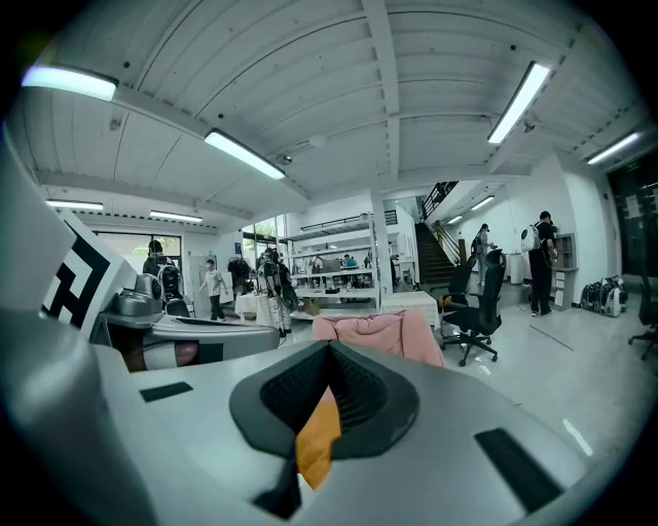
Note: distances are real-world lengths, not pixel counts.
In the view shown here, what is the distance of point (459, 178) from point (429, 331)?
320.8cm

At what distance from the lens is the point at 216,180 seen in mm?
2194

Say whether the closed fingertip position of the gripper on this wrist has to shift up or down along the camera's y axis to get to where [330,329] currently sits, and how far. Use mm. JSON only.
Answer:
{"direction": "down", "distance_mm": 299}

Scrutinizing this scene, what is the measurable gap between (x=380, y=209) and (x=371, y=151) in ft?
3.50

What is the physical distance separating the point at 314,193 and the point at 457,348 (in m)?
3.72

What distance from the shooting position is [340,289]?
302.8 cm

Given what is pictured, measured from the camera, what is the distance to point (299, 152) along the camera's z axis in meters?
1.99

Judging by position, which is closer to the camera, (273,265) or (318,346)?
(318,346)

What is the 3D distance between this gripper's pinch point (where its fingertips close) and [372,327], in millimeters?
783

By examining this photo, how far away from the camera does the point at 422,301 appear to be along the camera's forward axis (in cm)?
156.0

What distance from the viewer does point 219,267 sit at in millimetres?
4491

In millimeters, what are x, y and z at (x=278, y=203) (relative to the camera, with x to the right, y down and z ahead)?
(-1281, -1532, 3639)

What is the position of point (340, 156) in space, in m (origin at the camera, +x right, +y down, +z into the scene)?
(0.179, -1.728, 2.184)

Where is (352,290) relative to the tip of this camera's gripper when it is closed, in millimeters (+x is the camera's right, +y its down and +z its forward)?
(435, 421, 2810)

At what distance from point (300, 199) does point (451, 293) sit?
331.4 centimetres

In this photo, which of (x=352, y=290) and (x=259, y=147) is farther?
(x=352, y=290)

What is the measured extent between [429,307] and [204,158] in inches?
136.68

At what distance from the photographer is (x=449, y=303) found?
160.3 cm

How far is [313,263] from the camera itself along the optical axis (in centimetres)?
305.5

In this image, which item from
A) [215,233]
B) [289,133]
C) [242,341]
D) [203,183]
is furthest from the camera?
[215,233]

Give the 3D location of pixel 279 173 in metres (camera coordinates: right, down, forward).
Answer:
(-0.687, -1.261, 1.897)

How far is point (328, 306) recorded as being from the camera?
3371 mm

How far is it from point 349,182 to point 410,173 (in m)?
1.25

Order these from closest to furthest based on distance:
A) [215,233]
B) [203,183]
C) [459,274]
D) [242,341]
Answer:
[242,341] → [459,274] → [203,183] → [215,233]

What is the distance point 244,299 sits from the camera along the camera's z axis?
2.48 meters

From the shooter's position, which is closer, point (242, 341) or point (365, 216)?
point (242, 341)

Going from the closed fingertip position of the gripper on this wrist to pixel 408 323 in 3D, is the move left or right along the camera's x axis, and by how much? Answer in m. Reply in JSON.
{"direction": "right", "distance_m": 0.439}
